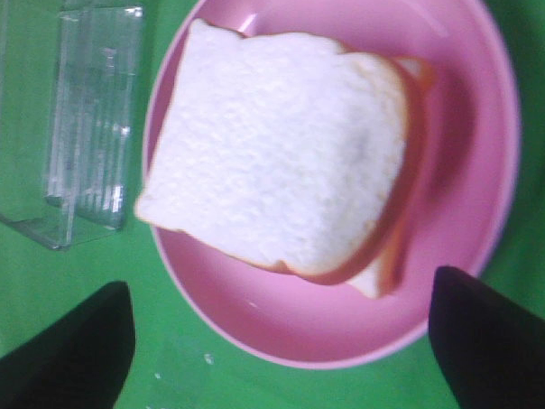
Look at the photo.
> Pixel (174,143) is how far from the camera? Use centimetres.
22.3 cm
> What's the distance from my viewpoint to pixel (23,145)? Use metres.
0.439 m
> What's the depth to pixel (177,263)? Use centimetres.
26.8 cm
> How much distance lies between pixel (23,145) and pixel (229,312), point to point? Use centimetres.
30.7 cm
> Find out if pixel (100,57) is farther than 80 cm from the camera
no
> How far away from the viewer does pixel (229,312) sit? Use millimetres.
256 mm
